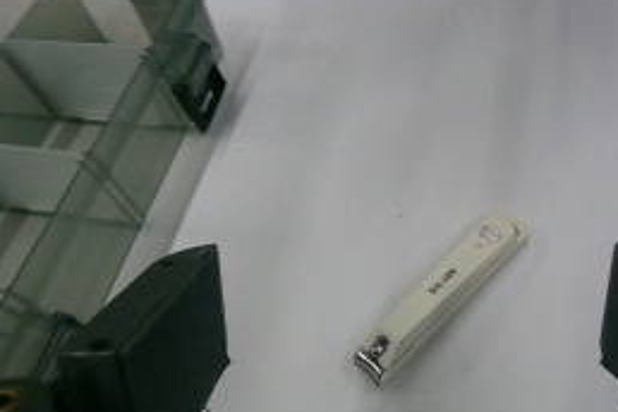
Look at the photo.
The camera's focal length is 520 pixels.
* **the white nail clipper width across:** 1.5 cm
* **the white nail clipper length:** 6.9 cm
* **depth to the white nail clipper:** 16.0 cm
